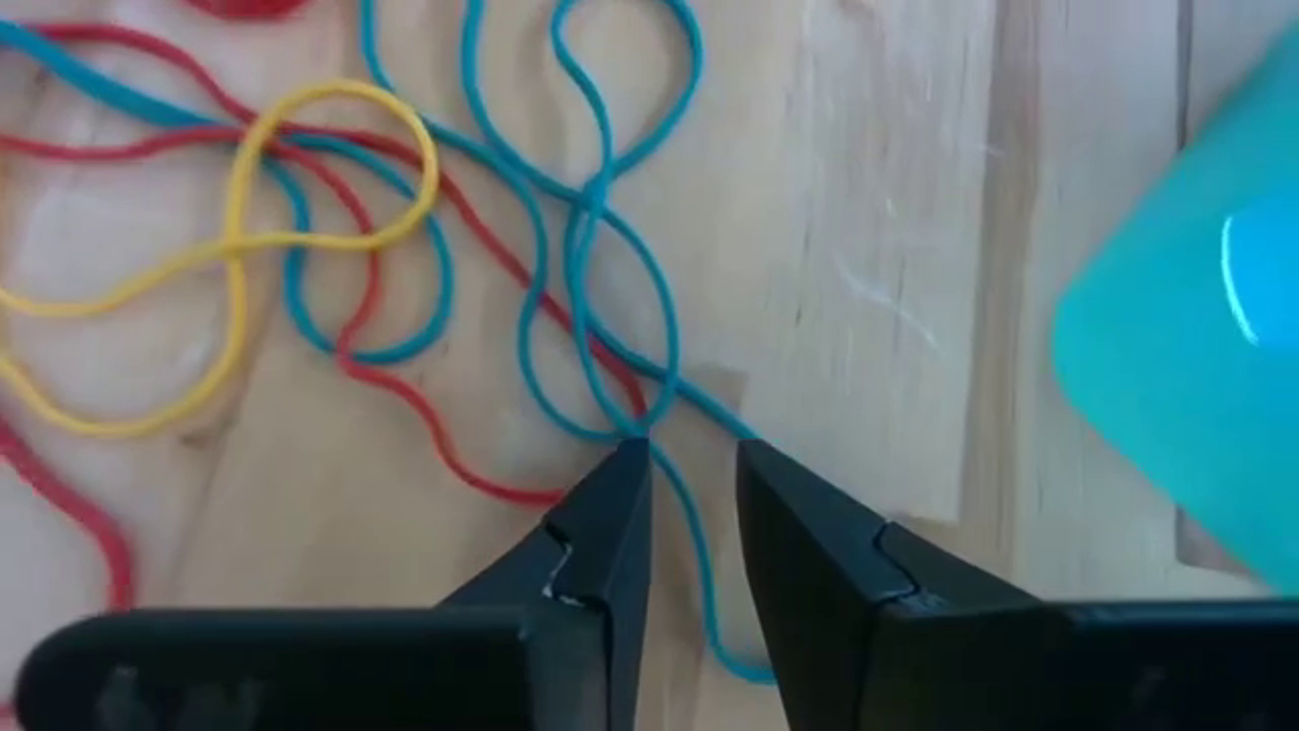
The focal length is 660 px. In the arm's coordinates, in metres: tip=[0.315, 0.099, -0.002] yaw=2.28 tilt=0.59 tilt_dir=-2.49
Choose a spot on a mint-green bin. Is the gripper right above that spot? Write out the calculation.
Mint-green bin: pixel (1174, 338)
Going straight down, the gripper lands at: (703, 477)
Offset right in the picture ≈ 0.067 m
Offset up in the picture ≈ 0.020 m
Picture right, in the arm's axes = (cos(yaw), sin(yaw)) = (cos(2.28), sin(2.28)) = (-0.651, 0.759)
Picture up, in the arm's axes = (-sin(yaw), cos(yaw)) = (-0.759, -0.651)
Move = offset right * picture right + offset up * picture up = 0.067 * (-0.651, 0.759) + 0.020 * (-0.759, -0.651) = (-0.059, 0.038) m
Goal = tip + move = (0.315, 0.099) + (-0.059, 0.038) = (0.256, 0.137) m
Length of the move = sqrt((-0.059)^2 + 0.038^2) = 0.070 m
Lined up (within 0.02 m)? 0.070 >= 0.02, so no
